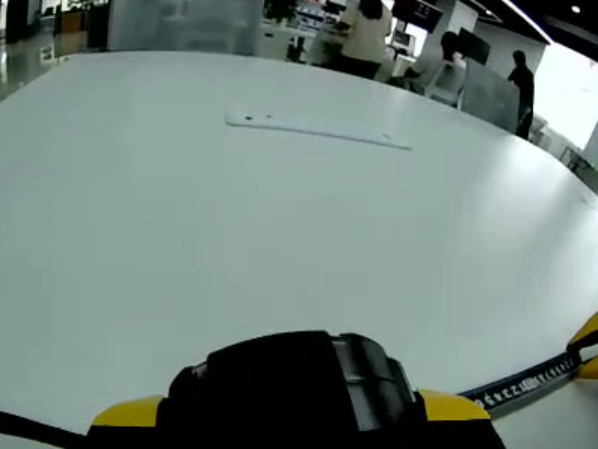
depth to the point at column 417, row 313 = 21.6 cm.
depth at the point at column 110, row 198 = 23.6 cm.
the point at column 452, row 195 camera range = 39.7 cm.
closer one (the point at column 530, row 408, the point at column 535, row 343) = The point at column 530, row 408.
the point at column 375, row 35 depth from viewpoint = 261.9 cm.
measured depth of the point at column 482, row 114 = 137.6 cm.
